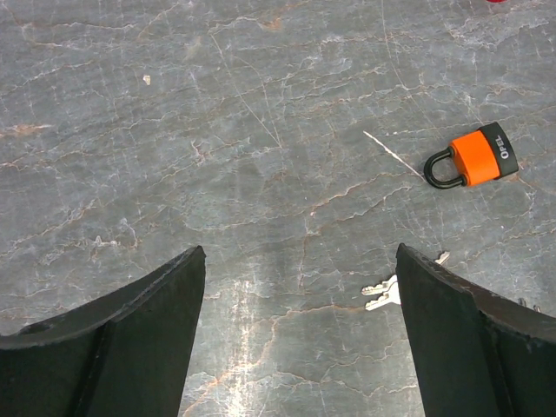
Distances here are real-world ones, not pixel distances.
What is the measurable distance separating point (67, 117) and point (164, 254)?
0.15m

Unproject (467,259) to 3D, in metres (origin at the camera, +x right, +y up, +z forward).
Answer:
(0.159, -0.043, 0.302)

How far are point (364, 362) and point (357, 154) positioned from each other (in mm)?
172

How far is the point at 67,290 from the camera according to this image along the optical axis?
315 millimetres

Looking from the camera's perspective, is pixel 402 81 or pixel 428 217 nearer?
pixel 428 217

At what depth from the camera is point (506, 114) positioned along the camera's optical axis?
0.32 metres

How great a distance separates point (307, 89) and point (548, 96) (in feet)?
0.73

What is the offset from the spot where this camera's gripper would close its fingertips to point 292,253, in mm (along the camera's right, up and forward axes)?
(3, -18, 162)

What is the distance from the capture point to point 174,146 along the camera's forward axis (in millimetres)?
334

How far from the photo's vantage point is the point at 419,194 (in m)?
0.32

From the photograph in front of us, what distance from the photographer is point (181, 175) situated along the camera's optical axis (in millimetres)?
329

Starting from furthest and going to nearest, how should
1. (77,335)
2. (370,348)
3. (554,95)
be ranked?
(554,95) > (370,348) > (77,335)

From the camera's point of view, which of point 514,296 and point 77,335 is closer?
point 77,335

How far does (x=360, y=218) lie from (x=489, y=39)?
214mm

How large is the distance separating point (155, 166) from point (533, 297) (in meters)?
0.34

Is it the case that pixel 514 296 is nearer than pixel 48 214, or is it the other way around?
pixel 514 296

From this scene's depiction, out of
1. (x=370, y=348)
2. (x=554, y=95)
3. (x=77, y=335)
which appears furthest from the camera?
(x=554, y=95)

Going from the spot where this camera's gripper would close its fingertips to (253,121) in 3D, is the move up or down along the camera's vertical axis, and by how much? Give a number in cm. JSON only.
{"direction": "up", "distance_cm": 9.6}

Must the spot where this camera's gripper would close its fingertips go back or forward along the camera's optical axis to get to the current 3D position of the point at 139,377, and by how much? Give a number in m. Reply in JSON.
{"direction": "back", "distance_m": 0.058}

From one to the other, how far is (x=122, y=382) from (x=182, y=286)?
0.04 meters

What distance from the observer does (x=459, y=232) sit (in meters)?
0.31

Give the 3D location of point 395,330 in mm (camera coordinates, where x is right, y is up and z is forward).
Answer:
(95, -98, 295)

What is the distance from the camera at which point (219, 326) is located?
0.995 feet

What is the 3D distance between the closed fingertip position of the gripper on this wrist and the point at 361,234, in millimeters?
173

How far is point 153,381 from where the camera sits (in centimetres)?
9.9

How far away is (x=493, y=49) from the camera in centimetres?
33.7

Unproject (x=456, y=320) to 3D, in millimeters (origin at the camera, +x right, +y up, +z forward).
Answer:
(43, -27, 88)
